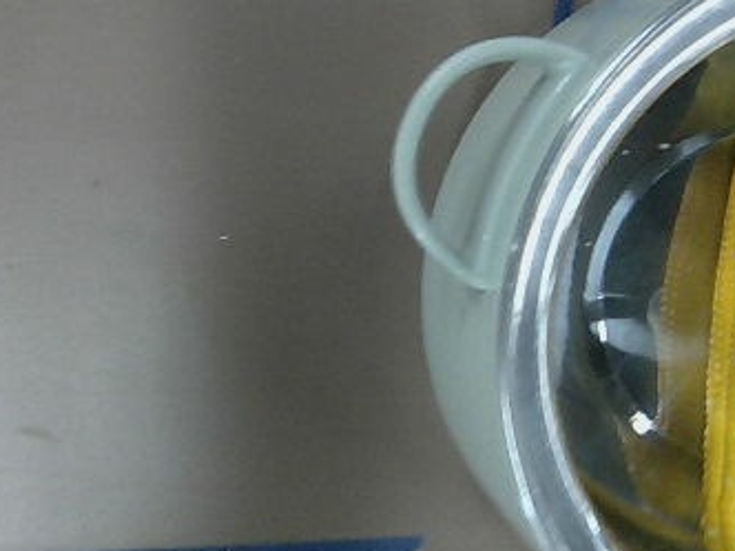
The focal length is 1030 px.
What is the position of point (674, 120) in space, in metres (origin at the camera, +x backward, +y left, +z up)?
(-0.360, -0.108, 0.055)

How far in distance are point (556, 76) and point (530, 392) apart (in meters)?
0.09

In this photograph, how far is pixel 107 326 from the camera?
398 millimetres

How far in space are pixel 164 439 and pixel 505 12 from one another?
214 mm

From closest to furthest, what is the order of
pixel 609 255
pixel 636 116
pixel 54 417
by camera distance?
pixel 636 116 < pixel 609 255 < pixel 54 417

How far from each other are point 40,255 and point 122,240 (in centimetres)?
3.1

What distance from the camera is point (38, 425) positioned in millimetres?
401

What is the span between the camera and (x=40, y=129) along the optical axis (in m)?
0.39

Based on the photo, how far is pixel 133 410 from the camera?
40.4cm

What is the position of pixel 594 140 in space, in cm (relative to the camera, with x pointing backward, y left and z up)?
(-27.5, -6.1, 3.6)

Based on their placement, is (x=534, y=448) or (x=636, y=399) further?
(x=636, y=399)

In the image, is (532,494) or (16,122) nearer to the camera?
(532,494)

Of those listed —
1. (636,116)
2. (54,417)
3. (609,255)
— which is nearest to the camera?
(636,116)

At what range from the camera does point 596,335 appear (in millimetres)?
378

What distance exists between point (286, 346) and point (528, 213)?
0.16m

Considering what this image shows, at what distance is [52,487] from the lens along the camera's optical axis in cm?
40.5

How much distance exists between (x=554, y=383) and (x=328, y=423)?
0.468 ft

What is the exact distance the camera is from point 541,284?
0.28m

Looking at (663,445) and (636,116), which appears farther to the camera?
(663,445)

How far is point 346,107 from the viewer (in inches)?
15.56

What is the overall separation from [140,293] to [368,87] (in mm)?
119

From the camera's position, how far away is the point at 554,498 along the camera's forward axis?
288 mm

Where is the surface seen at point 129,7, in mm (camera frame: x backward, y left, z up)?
(-382, 88, 100)
